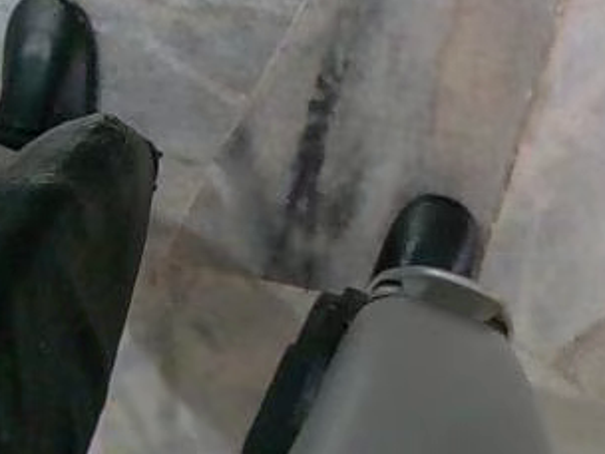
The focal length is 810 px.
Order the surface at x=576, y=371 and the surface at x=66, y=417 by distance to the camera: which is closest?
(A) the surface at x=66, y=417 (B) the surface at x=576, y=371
A
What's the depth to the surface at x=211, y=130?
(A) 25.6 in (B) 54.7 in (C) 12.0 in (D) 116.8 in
A
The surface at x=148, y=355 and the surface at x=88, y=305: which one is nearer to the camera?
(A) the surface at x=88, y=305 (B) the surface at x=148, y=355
A
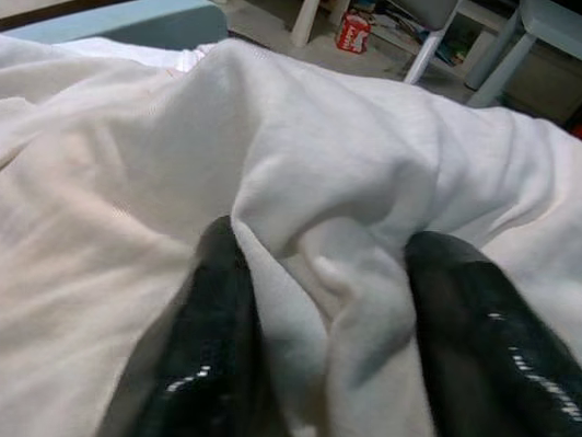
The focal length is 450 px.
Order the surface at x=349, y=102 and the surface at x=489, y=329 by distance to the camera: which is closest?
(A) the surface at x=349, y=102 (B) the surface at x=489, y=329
B
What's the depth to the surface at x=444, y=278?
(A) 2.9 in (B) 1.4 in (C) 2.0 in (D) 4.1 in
A
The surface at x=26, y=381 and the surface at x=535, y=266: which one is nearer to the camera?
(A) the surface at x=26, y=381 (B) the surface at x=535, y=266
A
